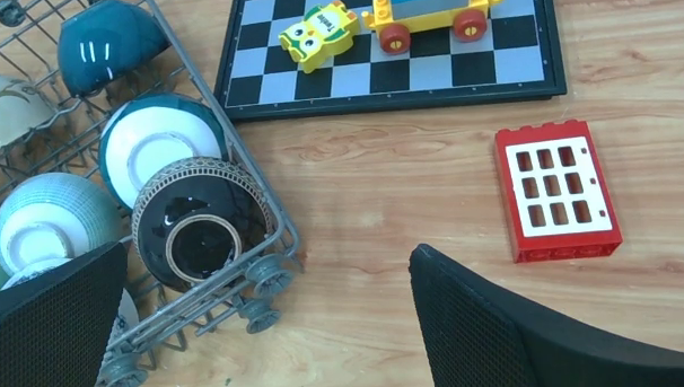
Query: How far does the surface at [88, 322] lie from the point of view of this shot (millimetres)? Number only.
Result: 116
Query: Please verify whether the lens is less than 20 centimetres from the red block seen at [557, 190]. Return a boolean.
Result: false
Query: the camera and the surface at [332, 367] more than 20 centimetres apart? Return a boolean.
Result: true
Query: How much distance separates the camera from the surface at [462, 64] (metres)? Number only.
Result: 0.435
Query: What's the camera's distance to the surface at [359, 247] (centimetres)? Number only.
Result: 40.3
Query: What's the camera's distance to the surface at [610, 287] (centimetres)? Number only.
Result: 35.6
